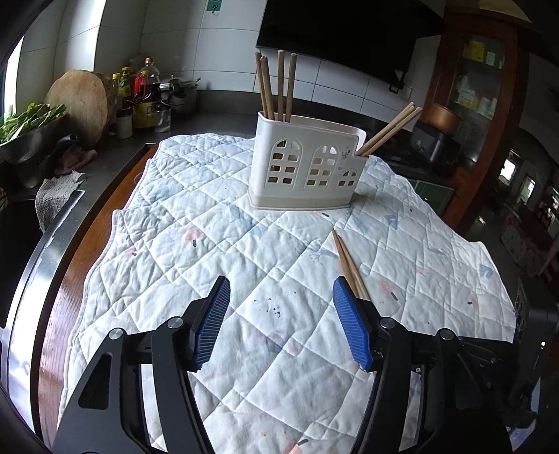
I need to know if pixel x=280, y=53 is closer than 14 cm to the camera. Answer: no
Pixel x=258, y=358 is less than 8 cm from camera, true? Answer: no
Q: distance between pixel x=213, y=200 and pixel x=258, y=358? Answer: 25.1 cm
